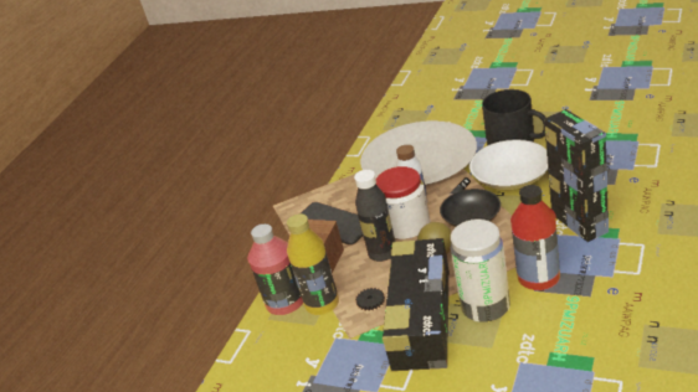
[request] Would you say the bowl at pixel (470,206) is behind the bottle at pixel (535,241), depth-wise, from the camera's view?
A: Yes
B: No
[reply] A
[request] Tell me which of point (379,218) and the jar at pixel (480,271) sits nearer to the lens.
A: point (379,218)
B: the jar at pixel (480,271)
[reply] B
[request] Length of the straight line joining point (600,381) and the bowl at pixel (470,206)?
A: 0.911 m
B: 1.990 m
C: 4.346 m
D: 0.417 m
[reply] D
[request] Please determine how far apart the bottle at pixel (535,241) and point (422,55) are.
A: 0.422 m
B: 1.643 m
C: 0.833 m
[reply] C
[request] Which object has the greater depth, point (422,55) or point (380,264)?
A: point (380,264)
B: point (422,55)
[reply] B
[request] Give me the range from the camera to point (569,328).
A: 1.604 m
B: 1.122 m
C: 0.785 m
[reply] B
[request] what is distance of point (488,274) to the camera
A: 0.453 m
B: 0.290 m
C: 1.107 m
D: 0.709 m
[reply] C
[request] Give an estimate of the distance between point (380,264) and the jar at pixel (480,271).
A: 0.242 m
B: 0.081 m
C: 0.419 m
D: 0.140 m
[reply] A
